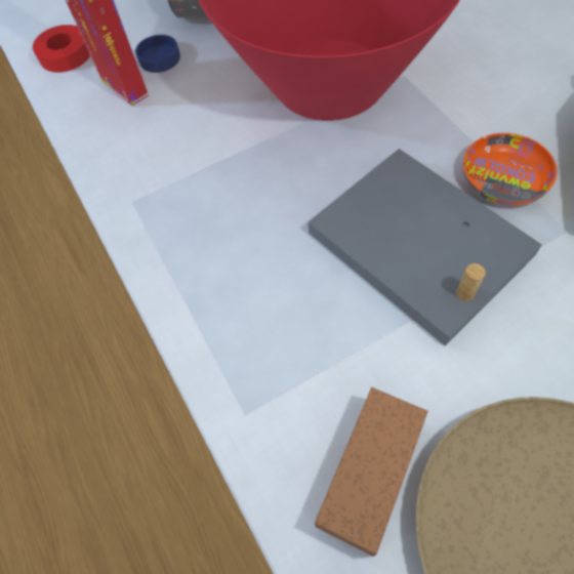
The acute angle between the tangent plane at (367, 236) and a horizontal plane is 0°.
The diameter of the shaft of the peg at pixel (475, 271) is 15 millimetres.
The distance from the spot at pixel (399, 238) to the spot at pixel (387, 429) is 176 millimetres.
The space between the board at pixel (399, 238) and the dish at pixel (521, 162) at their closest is 12 millimetres.
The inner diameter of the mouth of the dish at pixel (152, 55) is 47 millimetres.
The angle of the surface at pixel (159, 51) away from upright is 90°.
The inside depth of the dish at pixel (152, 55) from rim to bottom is 12 millimetres.
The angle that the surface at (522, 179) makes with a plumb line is 90°.
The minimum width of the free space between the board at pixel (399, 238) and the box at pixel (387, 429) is 68 millimetres.
